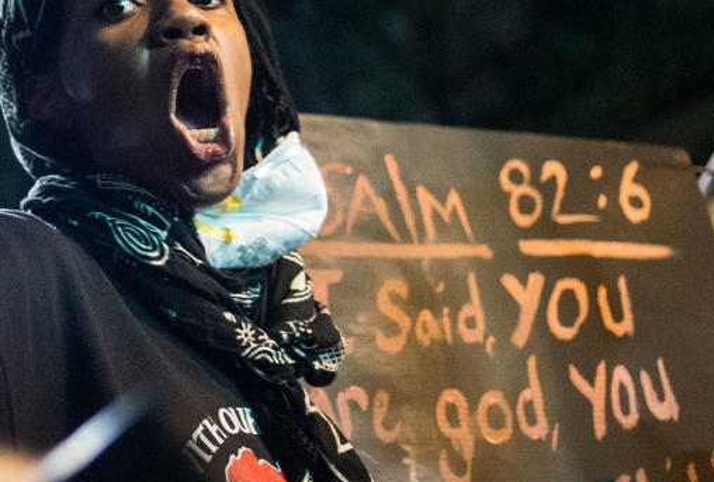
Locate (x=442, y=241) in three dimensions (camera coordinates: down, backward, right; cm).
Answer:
(0, -210, 17)

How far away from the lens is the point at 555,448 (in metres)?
1.95

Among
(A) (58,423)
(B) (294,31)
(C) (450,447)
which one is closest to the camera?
(A) (58,423)

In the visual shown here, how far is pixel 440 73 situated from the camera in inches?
299

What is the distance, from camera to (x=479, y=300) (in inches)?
81.7

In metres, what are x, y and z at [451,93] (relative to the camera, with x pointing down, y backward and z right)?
(-1.19, -8.38, 0.77)

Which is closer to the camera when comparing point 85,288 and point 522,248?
point 85,288

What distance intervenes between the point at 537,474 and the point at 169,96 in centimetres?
102

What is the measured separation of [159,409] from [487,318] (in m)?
1.07

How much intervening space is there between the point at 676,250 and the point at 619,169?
0.76 ft

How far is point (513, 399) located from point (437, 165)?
0.53 meters

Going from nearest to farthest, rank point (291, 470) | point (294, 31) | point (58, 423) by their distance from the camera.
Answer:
point (58, 423) → point (291, 470) → point (294, 31)

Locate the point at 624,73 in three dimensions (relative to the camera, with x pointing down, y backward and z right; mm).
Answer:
(-1172, -7303, 1882)

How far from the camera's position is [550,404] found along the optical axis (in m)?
2.00

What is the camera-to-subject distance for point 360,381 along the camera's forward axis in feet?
6.04

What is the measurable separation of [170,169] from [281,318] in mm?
243

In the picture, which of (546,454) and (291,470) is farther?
(546,454)

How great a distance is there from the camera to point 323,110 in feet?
23.0

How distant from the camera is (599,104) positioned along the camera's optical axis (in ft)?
24.5

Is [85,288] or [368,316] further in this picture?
[368,316]

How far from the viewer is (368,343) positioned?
1.89 m

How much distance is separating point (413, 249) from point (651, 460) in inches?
25.0

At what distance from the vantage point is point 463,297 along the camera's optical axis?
6.75 ft
